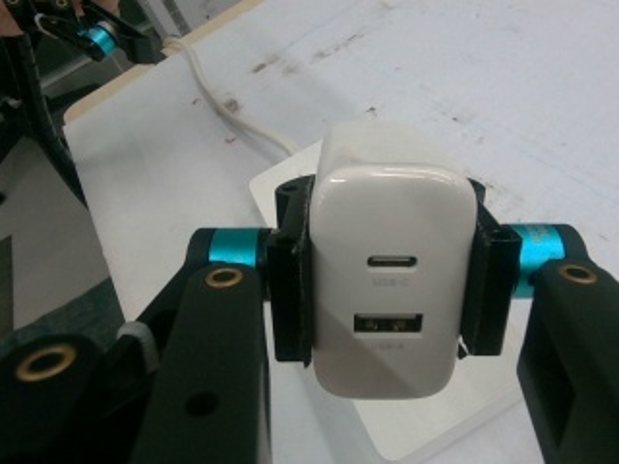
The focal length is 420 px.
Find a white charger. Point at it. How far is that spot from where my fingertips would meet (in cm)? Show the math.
Where the fingertips would meet: at (375, 256), depth ~ 11.2 cm
White charger: at (391, 215), depth ~ 8.6 cm
Forward = object depth - fingertip depth = 8.6 - 11.2 = -2.6 cm
Right of the fingertips ~ 0.1 cm
Down from the fingertips ~ -1.0 cm
Total distance = sqrt(forward**2 + right**2 + down**2) = sqrt((-2.6)**2 + 0.1**2 + (-1.0)**2) = 2.8 cm
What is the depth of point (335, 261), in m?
0.09
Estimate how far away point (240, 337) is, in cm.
6.2
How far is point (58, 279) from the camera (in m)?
1.36
